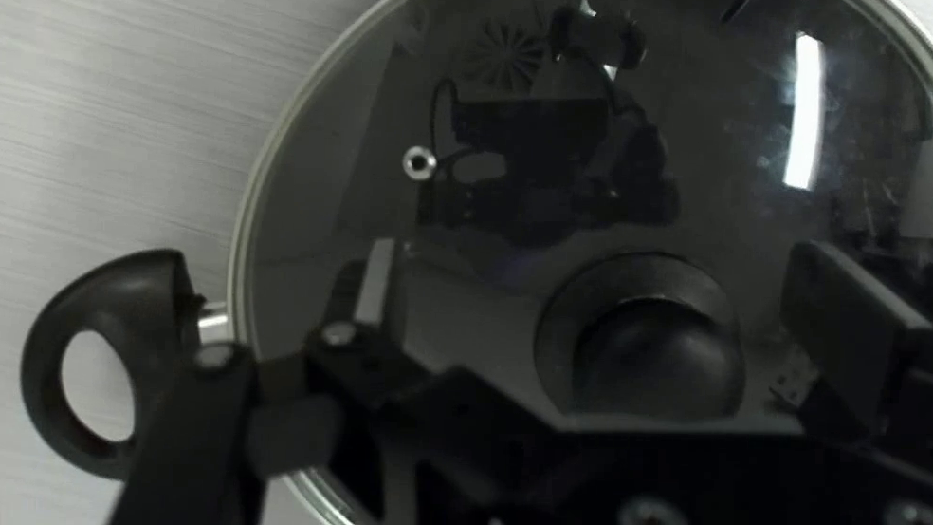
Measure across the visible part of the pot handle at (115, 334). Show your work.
Actual size ≈ 7.2 cm
Endpoints: (55, 451), (160, 249)
Apparent size = √((160 - 55)² + (451 - 249)²) = 228 px
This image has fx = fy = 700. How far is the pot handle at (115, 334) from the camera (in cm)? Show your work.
Distance from the camera = focal length × actual size / apparent size = 700 × 7.2 / 228 = 22.1 cm
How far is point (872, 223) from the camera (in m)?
0.215
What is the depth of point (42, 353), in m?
0.221
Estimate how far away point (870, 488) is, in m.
0.079
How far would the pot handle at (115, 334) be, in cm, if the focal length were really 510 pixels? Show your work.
Distance from the camera = focal length × actual size / apparent size = 510 × 7.2 / 228 = 16.1 cm
